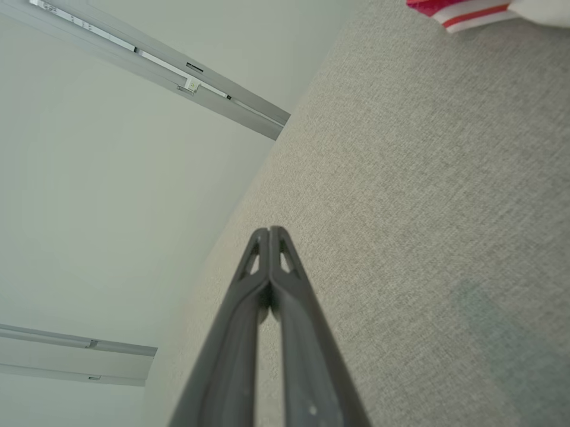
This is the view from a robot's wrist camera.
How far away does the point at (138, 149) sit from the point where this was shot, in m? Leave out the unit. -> 0.645
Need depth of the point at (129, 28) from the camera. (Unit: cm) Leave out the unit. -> 50.9
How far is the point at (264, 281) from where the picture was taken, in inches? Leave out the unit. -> 3.1
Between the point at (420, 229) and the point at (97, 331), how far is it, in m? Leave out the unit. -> 1.153
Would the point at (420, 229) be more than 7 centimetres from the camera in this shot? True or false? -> True
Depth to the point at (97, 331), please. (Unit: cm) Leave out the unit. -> 96.3
